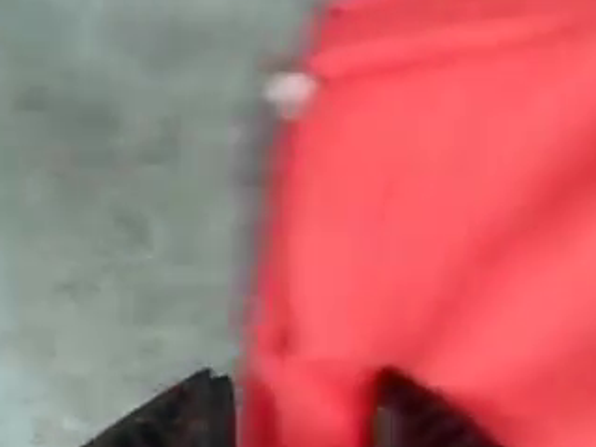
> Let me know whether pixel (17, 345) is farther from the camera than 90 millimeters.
Yes
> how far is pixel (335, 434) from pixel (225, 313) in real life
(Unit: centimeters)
2.3 centimeters
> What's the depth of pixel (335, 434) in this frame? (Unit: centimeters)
11.6 centimeters
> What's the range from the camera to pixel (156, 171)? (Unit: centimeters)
10.6 centimeters
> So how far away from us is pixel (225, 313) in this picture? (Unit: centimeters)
11.5 centimeters
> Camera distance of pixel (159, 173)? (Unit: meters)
0.106 meters
